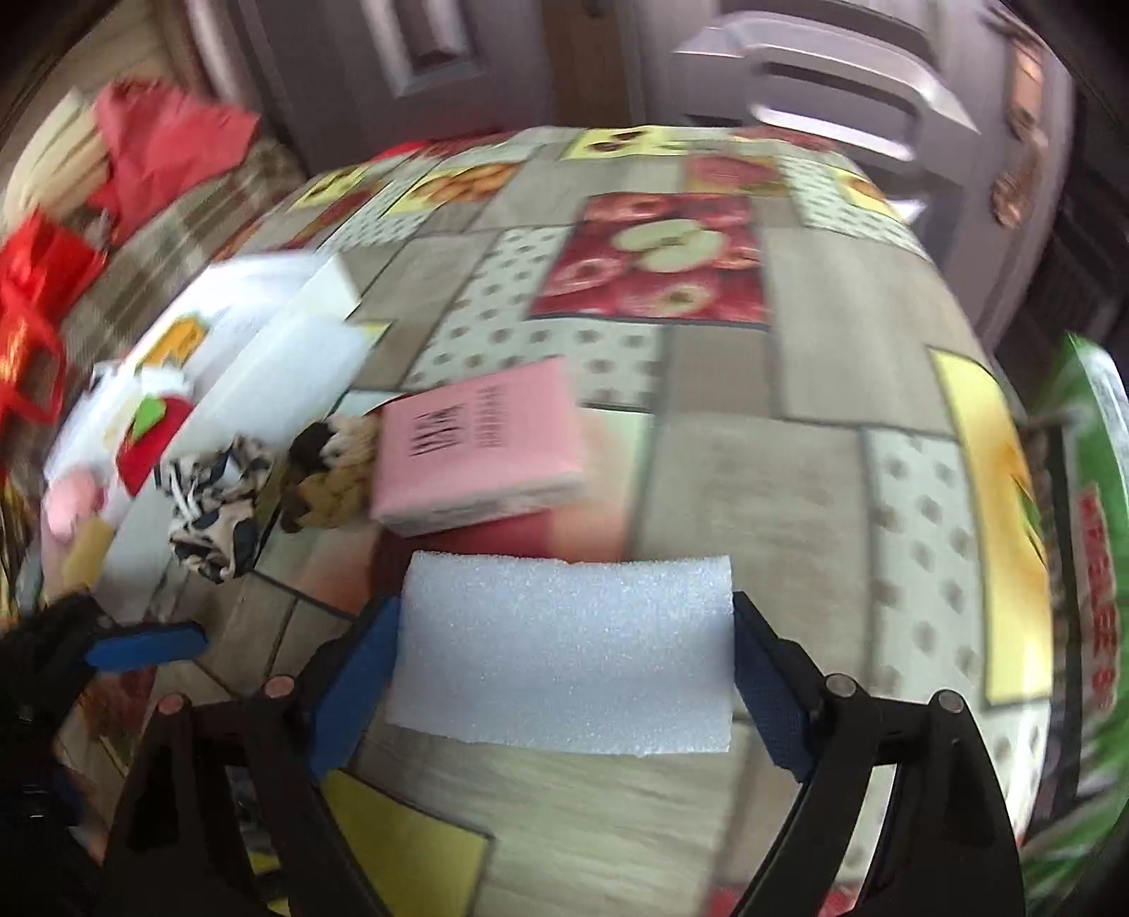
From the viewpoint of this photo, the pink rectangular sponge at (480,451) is 13.4 centimetres away.
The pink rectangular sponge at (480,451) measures 5.1 centimetres across.
